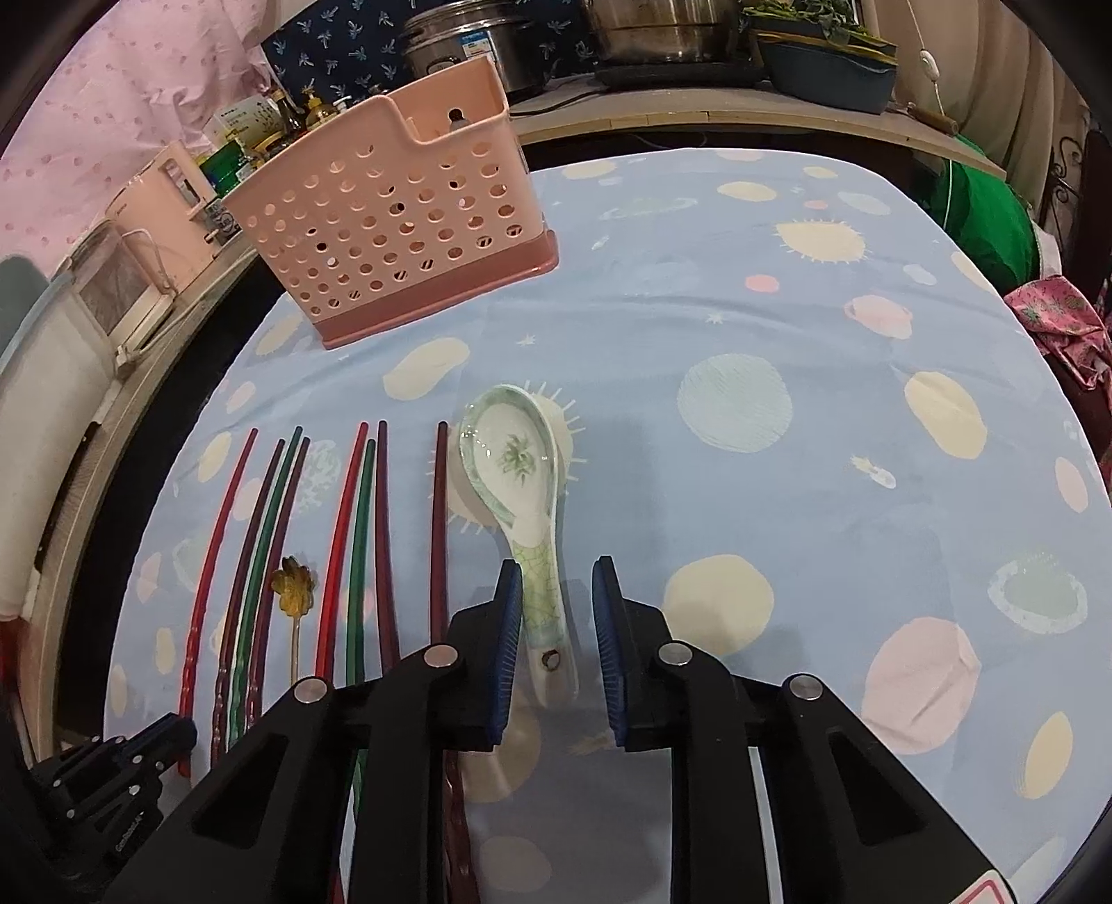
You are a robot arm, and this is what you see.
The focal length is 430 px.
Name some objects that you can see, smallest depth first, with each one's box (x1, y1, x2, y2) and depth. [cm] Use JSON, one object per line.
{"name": "green chopstick", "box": [228, 426, 302, 748], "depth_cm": 13.6}
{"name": "green chopstick", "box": [345, 438, 376, 814], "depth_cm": 14.2}
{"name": "red chopstick", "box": [315, 422, 369, 684], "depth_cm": 14.7}
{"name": "red chopstick", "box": [374, 420, 401, 675], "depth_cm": 15.2}
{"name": "red chopstick", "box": [245, 437, 310, 727], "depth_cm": 15.4}
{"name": "white ceramic spoon", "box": [459, 385, 578, 707], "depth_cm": 16.6}
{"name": "pink plastic basket", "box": [224, 56, 558, 348], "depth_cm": 19.9}

